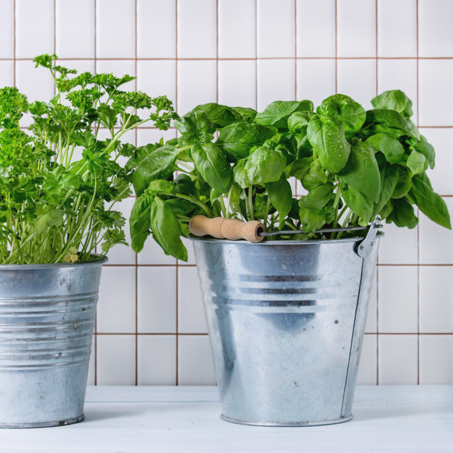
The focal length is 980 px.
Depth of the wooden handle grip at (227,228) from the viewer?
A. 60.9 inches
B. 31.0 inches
B
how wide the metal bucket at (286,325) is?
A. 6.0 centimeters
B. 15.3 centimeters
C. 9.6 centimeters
B
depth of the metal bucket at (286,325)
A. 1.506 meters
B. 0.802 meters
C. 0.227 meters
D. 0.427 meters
B
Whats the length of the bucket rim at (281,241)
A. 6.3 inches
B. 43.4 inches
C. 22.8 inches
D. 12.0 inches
A
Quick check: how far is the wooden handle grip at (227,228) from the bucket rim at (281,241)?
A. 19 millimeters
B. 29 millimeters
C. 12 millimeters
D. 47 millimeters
D
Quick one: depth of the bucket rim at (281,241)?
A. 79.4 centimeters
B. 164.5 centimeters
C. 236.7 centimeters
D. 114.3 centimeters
A
